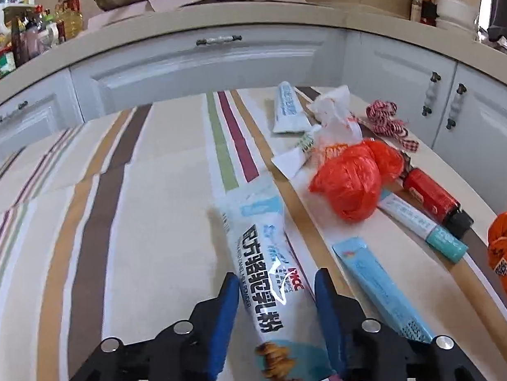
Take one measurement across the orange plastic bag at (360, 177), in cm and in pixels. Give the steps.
Real size ≈ 4.0 cm
Opposite edges: (332, 158), (380, 192)
Size in pixels = √((380 − 332)² + (192 − 158)²) = 59 px
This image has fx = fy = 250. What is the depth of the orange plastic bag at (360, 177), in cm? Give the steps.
Depth = focal length × real size ÷ size in pixels = 250 × 4.0 ÷ 59 = 16.9 cm
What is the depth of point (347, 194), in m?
0.154
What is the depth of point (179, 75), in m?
0.547
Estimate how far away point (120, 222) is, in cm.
17.4
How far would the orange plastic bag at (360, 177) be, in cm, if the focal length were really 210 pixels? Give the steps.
Depth = focal length × real size ÷ size in pixels = 210 × 4.0 ÷ 59 = 14.2 cm
